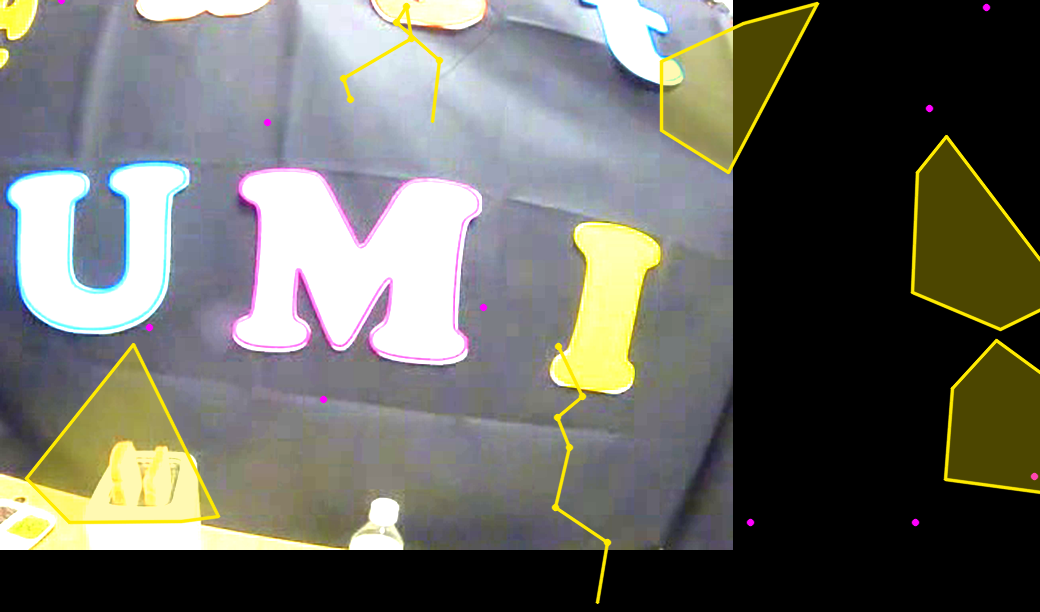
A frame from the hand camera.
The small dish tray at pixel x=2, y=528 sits 0.538 m from the camera.
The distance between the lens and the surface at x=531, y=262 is 0.765 m.
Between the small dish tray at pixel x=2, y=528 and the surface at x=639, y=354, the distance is 1.057 m.
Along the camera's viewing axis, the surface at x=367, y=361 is 0.756 m out.
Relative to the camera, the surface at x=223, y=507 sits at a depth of 0.756 m.
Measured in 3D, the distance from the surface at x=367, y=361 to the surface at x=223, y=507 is 0.374 m.
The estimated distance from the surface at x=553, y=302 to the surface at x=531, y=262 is 0.076 m.
